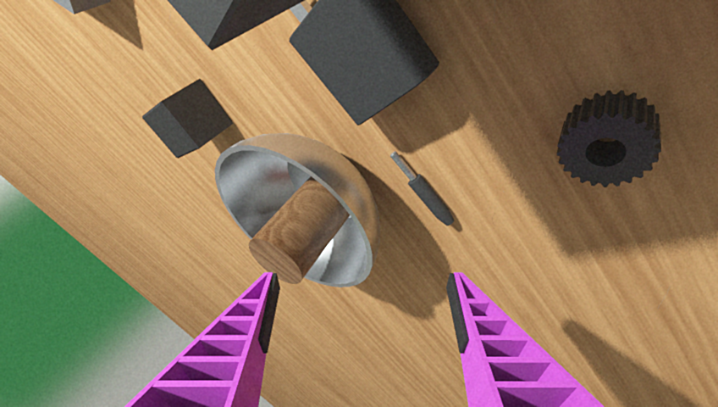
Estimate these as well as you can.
1. Would you say the gear at [614, 123] is left or right of the gripper?
right
2. Nearer to the end effector: the plug at [424, 192] or the block at [188, 119]?
the plug
3. Please report the distance between the fingertips and the charger at [362, 52].
86 mm
4. the bowl at [276, 181] less than 58 mm from the end effector fingertips
no
5. How much reach is still needed along the approach axis to get level with the cylinder at [299, 232]?
44 mm
6. Left or right of the gripper: the spot at pixel [74, 120]?
left
7. Is the spot at pixel [198, 177] to your left, gripper-wise?
yes
